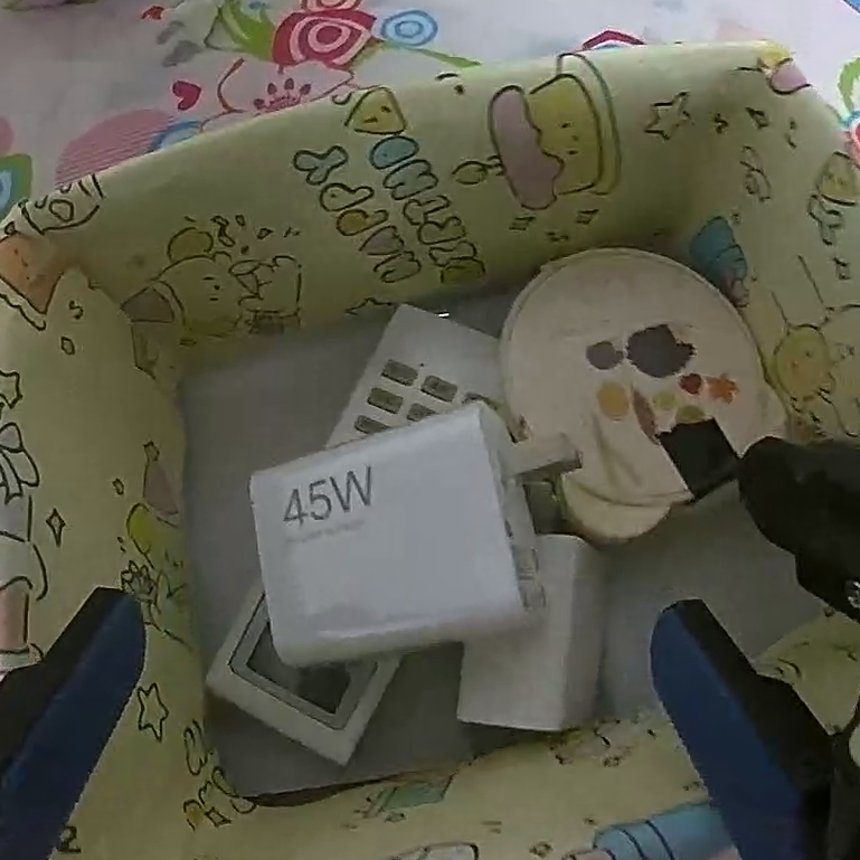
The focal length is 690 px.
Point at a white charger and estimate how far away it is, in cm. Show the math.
Location: (400, 538)
Opposite edges: (404, 427), (440, 643)
Span in the image = √((440 − 404)² + (643 − 427)²) = 219 px
True span ≈ 4.5 cm
Depth = focal length × true span ÷ span in the image = 690 × 4.5 ÷ 219 = 14.2 cm
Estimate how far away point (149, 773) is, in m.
0.123
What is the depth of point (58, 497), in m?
0.129
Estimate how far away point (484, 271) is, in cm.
19.3
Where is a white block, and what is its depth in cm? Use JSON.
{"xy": [531, 674], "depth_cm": 14.4}
